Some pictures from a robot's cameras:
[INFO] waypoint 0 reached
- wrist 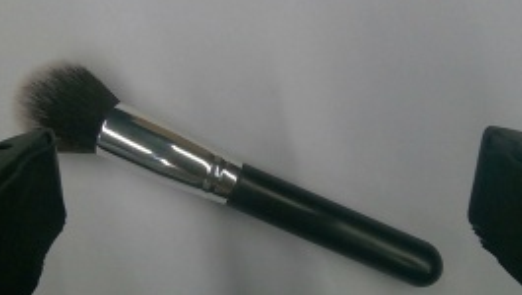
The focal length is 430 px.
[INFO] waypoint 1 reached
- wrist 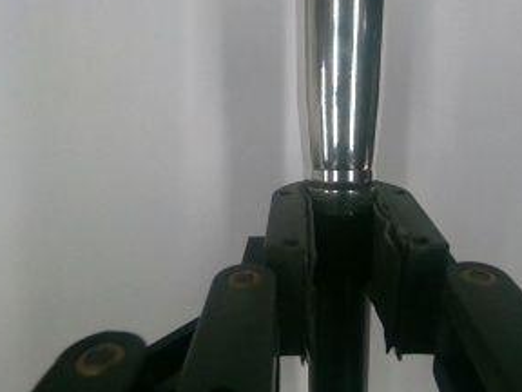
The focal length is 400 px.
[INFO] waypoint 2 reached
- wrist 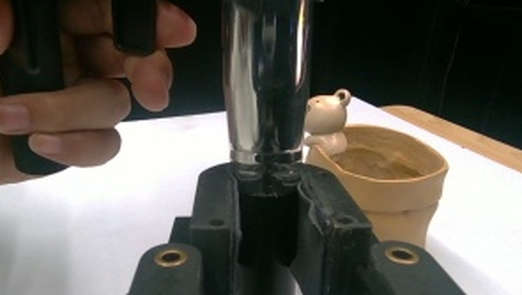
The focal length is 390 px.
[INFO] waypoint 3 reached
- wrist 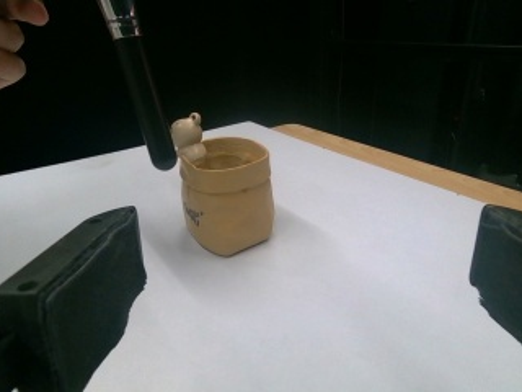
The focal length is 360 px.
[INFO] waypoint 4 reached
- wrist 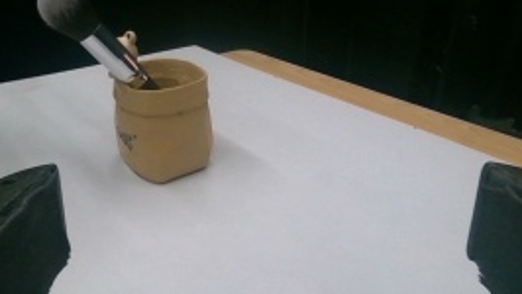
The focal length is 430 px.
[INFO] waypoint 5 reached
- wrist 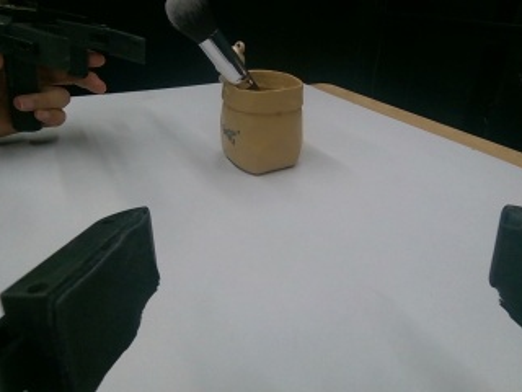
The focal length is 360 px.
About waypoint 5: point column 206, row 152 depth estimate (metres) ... 0.368
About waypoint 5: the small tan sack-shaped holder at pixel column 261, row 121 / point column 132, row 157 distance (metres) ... 0.138
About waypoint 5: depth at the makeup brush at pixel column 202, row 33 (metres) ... 0.274
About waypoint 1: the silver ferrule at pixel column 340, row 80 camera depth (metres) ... 0.079
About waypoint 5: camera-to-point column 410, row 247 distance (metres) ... 0.238
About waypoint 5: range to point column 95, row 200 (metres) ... 0.287
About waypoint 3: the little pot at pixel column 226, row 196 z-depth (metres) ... 0.267
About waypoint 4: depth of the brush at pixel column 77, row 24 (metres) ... 0.266
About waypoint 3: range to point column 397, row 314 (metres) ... 0.227
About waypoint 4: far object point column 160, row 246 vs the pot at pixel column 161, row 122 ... pot at pixel column 161, row 122
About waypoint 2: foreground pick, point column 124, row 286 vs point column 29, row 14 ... point column 29, row 14
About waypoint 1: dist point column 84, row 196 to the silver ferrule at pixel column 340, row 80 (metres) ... 0.117
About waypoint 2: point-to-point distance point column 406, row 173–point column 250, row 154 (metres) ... 0.187
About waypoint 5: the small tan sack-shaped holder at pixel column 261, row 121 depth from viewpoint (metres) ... 0.302
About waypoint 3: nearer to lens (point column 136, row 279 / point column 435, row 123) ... point column 136, row 279
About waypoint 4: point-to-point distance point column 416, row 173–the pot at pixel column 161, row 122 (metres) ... 0.206
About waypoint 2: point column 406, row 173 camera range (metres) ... 0.242
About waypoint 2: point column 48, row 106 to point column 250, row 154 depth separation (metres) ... 0.069
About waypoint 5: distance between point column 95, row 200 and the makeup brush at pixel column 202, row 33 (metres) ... 0.153
